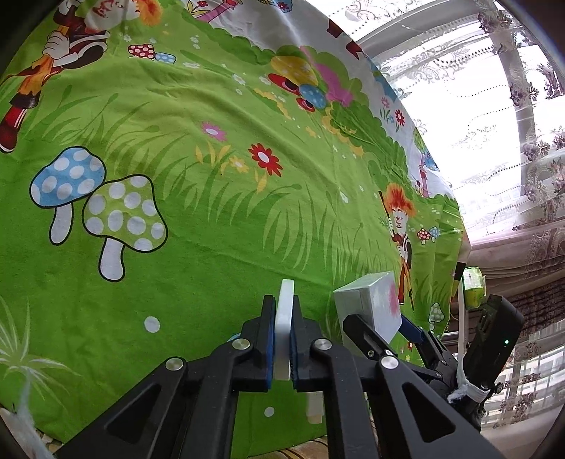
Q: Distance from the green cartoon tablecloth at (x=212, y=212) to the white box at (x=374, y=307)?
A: roughly 5.7in
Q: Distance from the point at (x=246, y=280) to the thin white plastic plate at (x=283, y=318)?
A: roughly 2.5in
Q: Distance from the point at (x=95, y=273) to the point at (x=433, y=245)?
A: roughly 21.5in
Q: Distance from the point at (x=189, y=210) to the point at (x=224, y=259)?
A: roughly 1.7in
